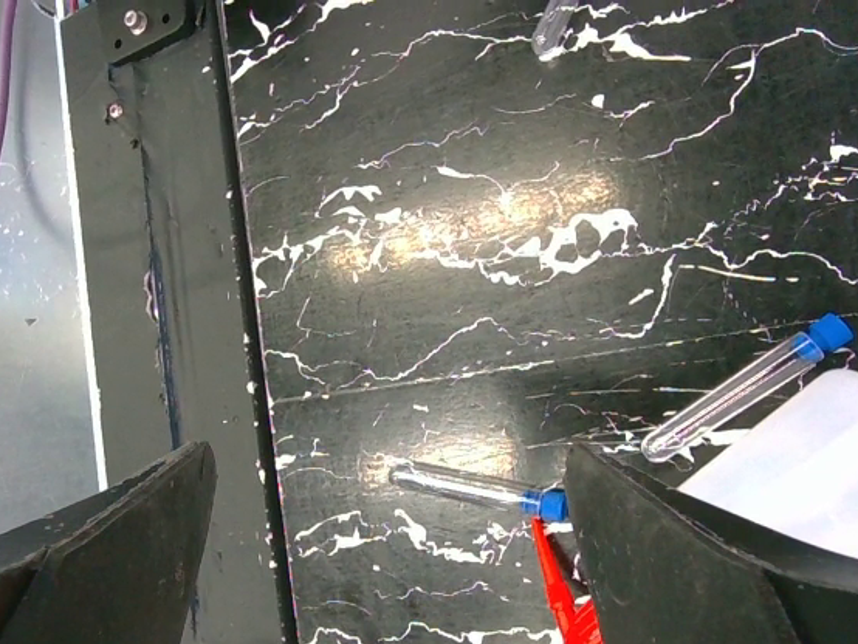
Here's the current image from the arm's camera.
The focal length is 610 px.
Q1. Does moving the flat tube located at x=466, y=482 rightward, as the camera sees it, eat into the gap between it and the squeeze bottle located at x=824, y=465?
A1. Yes

Q2. If the squeeze bottle located at x=824, y=465 were shoved to the left across the picture, would it head toward the middle or the edge?
A2. The middle

Q3. If someone wrongly assumed the flat tube located at x=466, y=482 and the squeeze bottle located at x=824, y=465 were equally far from the camera, would they overestimate or underestimate how big the flat tube located at x=466, y=482 is compared with the squeeze bottle located at x=824, y=465?
A3. Underestimate

Q4. If this image were shown on a transparent display and viewed from its front, is the flat tube located at x=466, y=482 to the right or left of the propped tube located at x=742, y=390?
A4. Left

Q5. To bring the propped tube located at x=742, y=390 and the gripper together by moving only the propped tube located at x=742, y=390, which way should it go in the camera view: left or right?
A5. Left

